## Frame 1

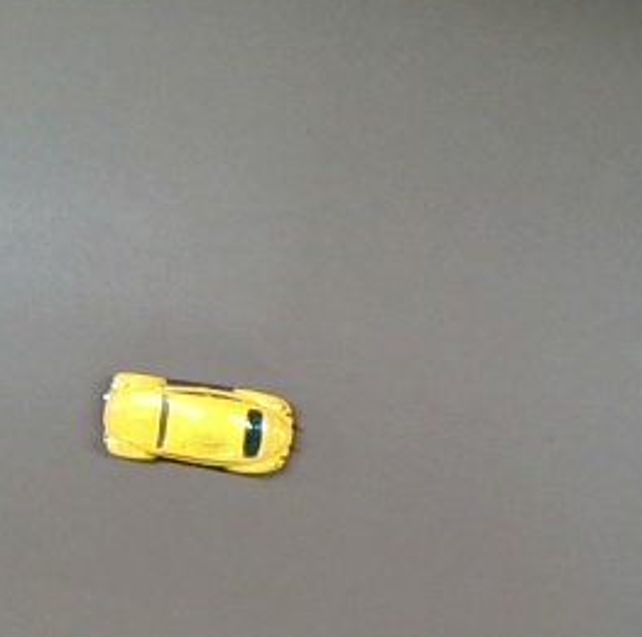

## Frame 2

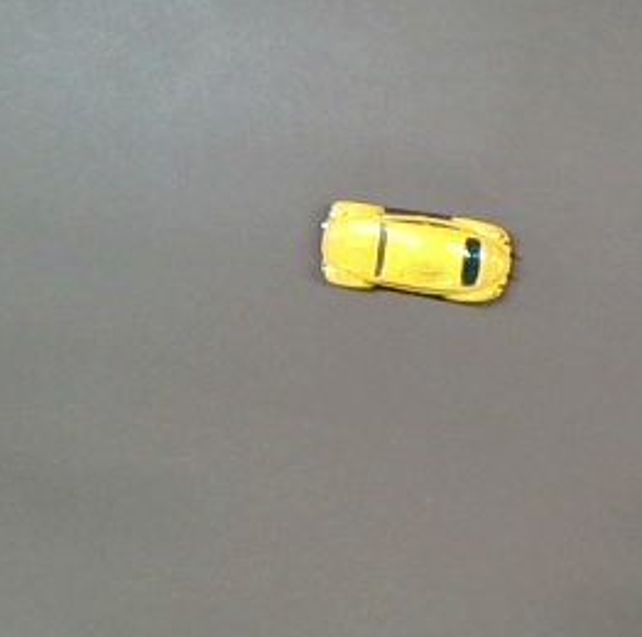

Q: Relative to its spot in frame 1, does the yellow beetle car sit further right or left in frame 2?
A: right
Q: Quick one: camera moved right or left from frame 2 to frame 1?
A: right
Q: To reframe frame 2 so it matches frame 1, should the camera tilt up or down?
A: up
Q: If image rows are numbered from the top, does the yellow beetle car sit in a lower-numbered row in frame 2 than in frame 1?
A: yes
